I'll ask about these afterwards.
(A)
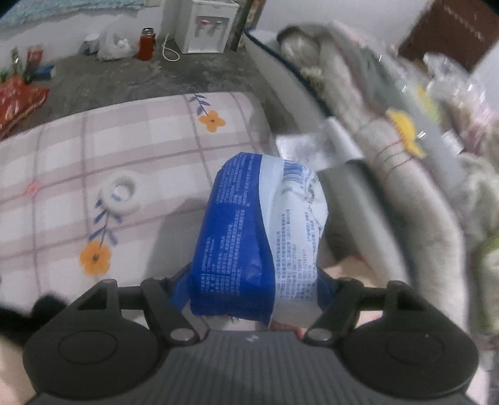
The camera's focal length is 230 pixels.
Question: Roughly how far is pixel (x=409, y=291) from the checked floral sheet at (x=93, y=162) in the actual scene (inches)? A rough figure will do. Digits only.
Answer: 12

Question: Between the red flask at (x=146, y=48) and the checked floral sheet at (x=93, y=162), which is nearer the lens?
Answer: checked floral sheet

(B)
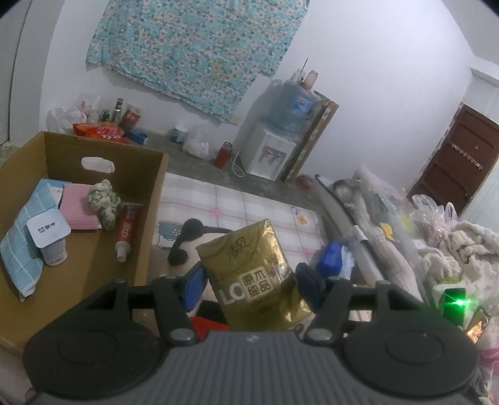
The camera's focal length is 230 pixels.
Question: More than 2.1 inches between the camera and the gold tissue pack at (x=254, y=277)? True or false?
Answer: true

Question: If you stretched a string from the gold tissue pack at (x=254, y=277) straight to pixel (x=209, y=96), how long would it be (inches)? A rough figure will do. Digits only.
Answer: 65

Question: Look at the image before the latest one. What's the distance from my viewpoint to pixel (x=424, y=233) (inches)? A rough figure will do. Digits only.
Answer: 7

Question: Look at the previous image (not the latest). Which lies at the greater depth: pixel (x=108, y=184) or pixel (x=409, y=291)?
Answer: pixel (x=108, y=184)

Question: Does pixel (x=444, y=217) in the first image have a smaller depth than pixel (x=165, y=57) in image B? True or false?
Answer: true

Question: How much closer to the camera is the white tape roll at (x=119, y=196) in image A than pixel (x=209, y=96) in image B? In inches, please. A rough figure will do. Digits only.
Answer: 50

